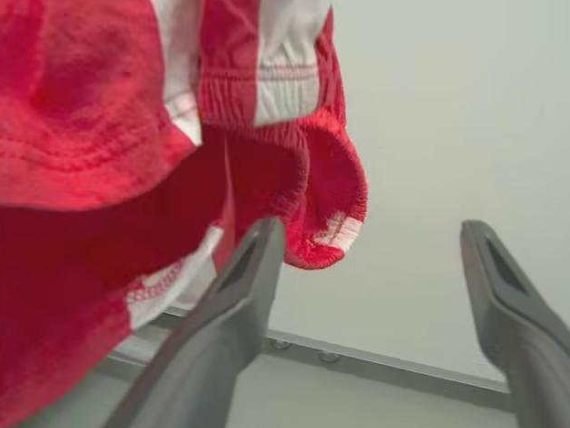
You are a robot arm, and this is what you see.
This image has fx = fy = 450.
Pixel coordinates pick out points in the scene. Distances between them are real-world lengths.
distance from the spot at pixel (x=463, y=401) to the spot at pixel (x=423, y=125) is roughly 492 millimeters
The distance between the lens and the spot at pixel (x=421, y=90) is 565 millimeters.
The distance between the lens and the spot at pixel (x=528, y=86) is 508 millimeters.
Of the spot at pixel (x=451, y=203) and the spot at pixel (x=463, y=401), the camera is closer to the spot at pixel (x=451, y=203).
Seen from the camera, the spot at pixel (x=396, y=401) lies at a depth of 761 millimeters.
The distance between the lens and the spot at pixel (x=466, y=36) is 515 millimeters.
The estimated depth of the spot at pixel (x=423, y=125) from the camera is 580 millimeters.
